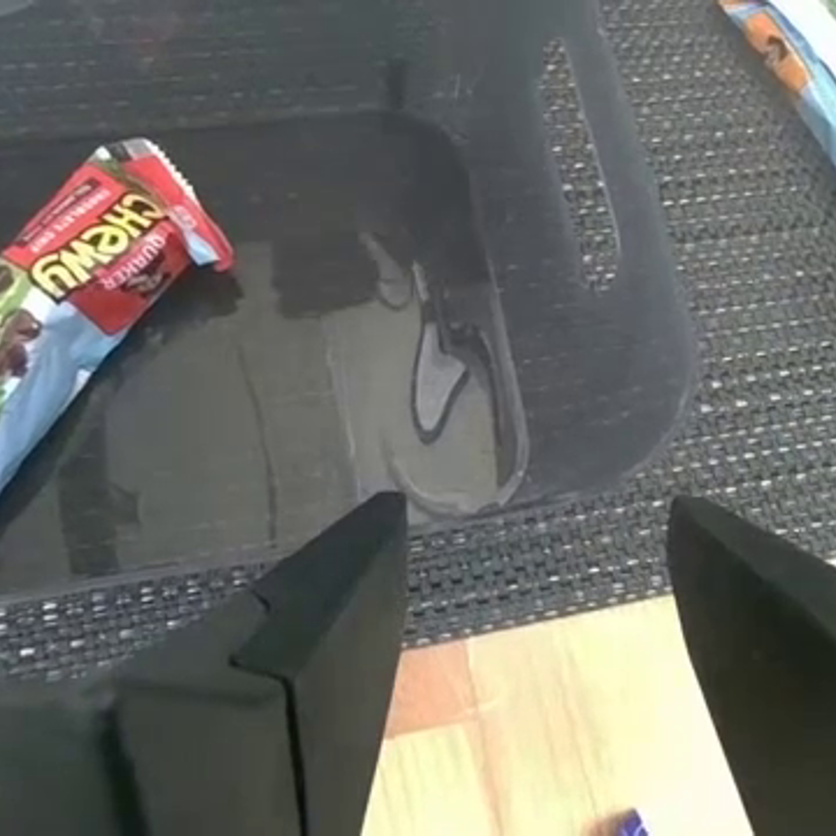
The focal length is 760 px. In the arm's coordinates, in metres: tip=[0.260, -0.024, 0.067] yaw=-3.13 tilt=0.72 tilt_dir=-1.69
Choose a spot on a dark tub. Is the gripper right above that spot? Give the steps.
Dark tub: pixel (621, 303)
Spot straight below the gripper: (477, 603)
Error right in the picture ≈ 0.040 m
Error up in the picture ≈ 0.082 m
Picture right, in the arm's axes = (cos(yaw), sin(yaw)) = (cos(-3.13), sin(-3.13)) = (-1.000, -0.012)
Picture up, in the arm's axes = (-sin(yaw), cos(yaw)) = (0.012, -1.000)
Move = error right · picture right + error up · picture up = 0.040 · (-1.000, -0.012) + 0.082 · (0.012, -1.000) = (-0.039, -0.082) m
Goal = tip + move = (0.260, -0.024) + (-0.039, -0.082) = (0.221, -0.106) m
Distance to move = √((-0.039)² + (-0.082)²) = 0.091 m
Lined up (within 0.02 m)? 0.091 ≥ 0.02, so no
